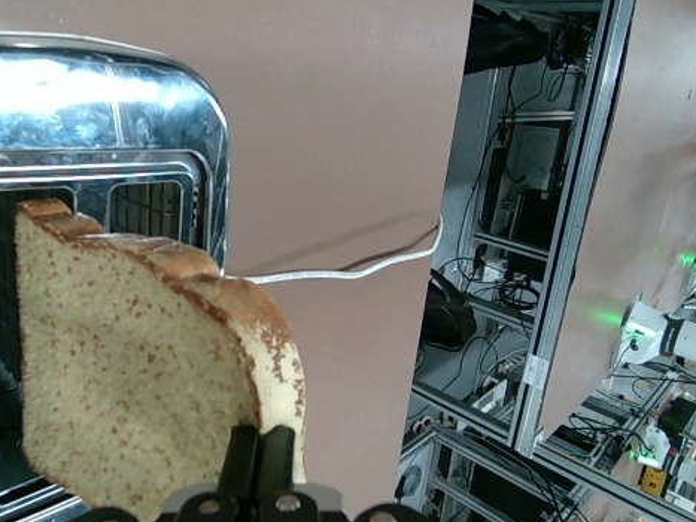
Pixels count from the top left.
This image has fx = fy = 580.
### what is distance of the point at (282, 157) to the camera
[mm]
approximately 553mm

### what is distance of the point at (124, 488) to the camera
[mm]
approximately 193mm

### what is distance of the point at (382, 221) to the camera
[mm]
approximately 713mm

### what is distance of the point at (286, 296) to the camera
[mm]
approximately 618mm

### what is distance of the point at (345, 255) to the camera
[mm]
approximately 675mm

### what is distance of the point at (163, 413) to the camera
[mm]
approximately 174mm

